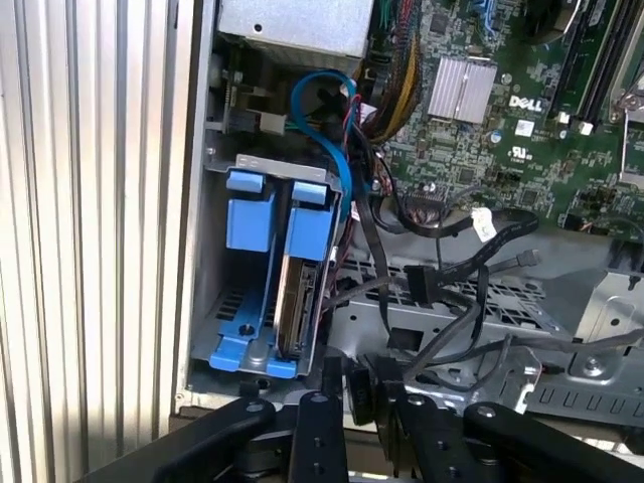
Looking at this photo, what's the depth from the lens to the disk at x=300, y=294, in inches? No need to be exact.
9 in.
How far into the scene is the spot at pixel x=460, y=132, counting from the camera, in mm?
314 mm.
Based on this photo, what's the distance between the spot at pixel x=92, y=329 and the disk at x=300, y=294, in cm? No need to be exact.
29 cm.
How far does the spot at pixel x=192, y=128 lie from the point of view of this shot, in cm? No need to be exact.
18 cm.
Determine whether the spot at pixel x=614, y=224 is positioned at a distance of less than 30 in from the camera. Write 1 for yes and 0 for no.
1
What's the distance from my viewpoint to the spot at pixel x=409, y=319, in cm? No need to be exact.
28 cm.
